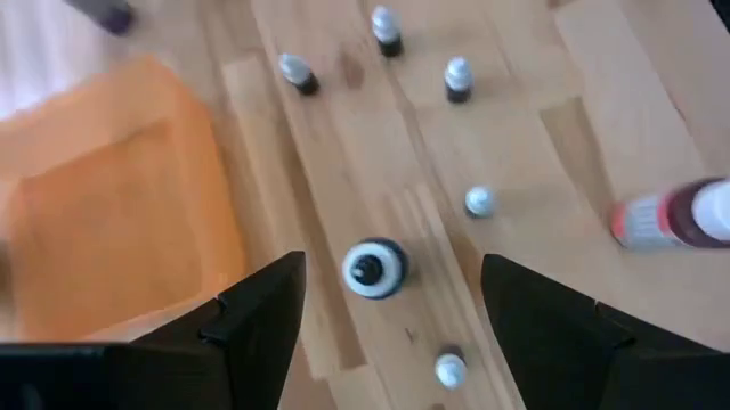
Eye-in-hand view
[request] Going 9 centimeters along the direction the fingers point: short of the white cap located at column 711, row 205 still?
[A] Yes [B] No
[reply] B
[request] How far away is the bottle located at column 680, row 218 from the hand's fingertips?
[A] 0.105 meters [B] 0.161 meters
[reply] B
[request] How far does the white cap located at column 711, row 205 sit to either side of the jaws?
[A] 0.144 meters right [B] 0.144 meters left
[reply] A
